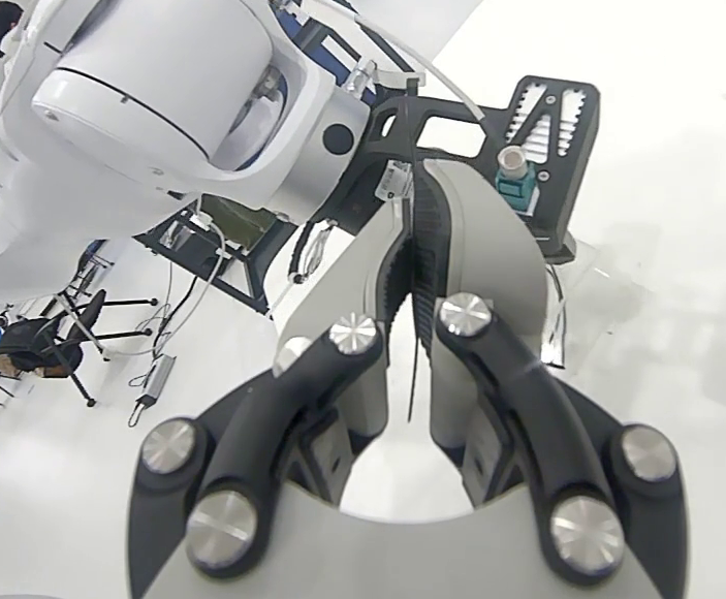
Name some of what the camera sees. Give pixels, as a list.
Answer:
- black zip tie (414, 382)

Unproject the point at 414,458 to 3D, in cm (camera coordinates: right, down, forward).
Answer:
(4.1, 10.9, 37.1)

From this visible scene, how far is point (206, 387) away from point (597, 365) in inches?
105.20

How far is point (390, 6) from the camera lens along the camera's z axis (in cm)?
380.4

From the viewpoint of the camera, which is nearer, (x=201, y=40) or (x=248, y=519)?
(x=248, y=519)

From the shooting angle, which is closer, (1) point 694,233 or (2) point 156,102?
(2) point 156,102

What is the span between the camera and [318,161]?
22.5 centimetres

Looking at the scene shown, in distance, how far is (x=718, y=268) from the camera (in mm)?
261

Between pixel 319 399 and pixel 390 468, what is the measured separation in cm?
32.1

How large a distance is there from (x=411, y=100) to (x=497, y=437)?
6.86 inches

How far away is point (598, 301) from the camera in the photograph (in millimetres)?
311

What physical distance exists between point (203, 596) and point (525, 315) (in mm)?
70

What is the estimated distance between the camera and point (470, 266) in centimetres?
10.0

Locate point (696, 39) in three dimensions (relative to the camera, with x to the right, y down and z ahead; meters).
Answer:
(0.272, -0.204, 0.343)

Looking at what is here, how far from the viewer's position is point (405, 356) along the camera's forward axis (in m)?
0.414

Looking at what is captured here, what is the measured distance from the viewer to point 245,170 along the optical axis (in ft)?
0.738

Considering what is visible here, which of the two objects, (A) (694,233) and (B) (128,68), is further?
(A) (694,233)

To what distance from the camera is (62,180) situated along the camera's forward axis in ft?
0.800
